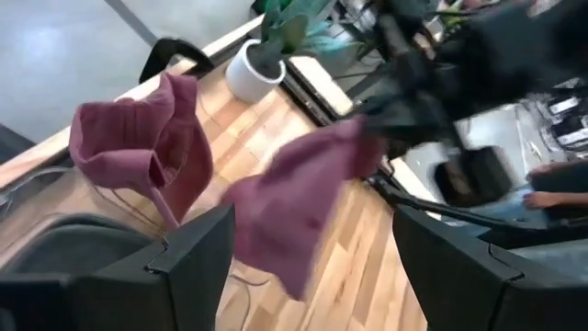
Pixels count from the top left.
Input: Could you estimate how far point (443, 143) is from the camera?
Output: The camera sees point (443, 143) at a depth of 24.5 cm.
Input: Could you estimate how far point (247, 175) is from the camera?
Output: The camera sees point (247, 175) at a depth of 53.8 cm.
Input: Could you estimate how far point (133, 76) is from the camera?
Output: The camera sees point (133, 76) at a depth of 139.1 cm.
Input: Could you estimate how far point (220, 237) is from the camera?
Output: The camera sees point (220, 237) at a depth of 8.7 cm.
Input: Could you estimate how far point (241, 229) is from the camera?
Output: The camera sees point (241, 229) at a depth of 26.5 cm.
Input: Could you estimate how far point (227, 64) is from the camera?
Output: The camera sees point (227, 64) at a depth of 60.5 cm.
